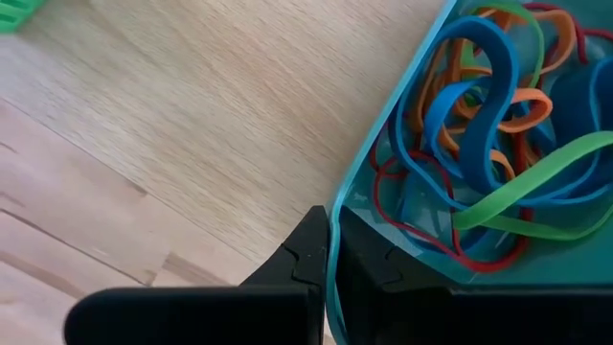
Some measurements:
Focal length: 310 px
From this vantage point, how far off is point [205, 49]?
Answer:
around 26.8 centimeters
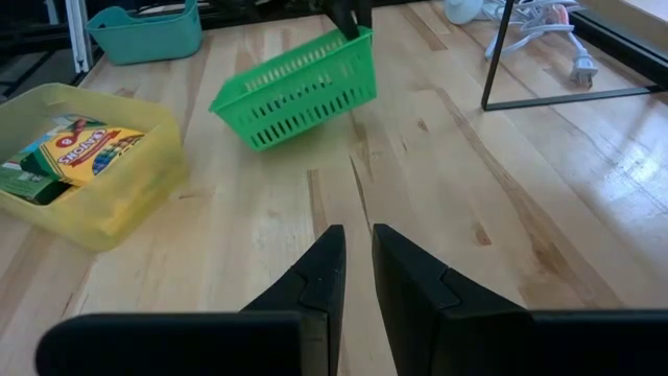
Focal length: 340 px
From this vantage point, how far off is the boards at pixel [418, 178]?
Answer:
around 30.9 centimeters
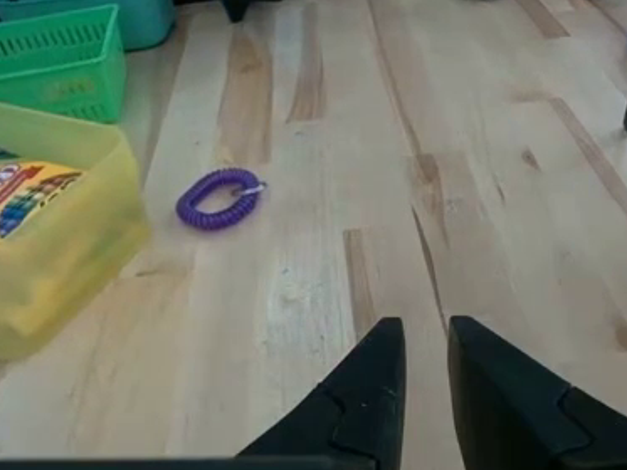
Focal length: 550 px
From this vantage point, how far off is point [429, 383]?
Answer:
around 24.4 centimeters
